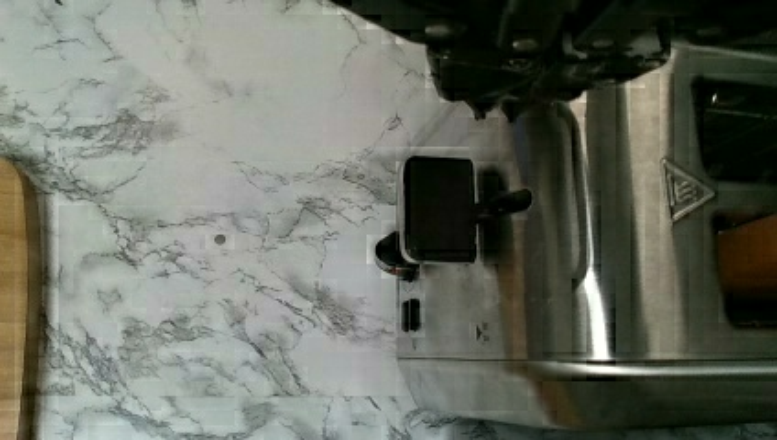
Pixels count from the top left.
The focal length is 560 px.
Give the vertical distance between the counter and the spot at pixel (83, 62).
Its height is 0.000 metres.
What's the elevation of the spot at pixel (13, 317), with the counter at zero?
It's 0.019 metres up.
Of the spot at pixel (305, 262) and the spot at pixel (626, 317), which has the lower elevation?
The spot at pixel (305, 262) is lower.
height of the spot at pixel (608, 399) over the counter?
Its height is 0.174 metres.
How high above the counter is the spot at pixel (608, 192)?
It's 0.182 metres up.
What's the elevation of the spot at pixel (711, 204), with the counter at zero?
It's 0.184 metres up.
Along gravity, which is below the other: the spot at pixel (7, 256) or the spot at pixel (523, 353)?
The spot at pixel (7, 256) is lower.
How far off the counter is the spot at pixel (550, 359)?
It's 0.168 metres up.
